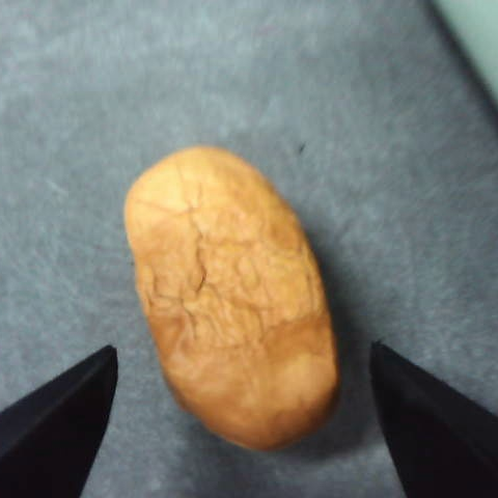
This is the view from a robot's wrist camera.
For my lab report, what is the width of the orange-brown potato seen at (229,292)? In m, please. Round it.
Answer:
0.05 m
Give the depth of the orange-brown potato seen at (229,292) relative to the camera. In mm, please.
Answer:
121 mm
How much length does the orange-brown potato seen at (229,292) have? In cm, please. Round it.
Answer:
9 cm
